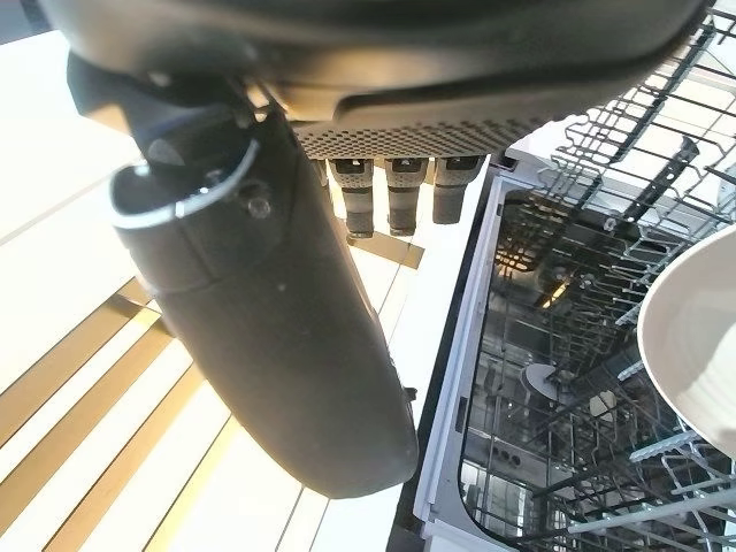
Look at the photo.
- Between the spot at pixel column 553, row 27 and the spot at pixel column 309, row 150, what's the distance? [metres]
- approximately 0.049 metres
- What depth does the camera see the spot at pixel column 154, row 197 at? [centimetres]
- approximately 5.7 centimetres
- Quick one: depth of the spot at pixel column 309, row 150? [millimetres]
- approximately 77 millimetres
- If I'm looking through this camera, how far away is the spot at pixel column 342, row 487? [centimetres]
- approximately 9.0 centimetres
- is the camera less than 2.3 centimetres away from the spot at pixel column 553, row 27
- nope
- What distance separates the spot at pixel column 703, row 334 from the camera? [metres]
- approximately 0.224 metres
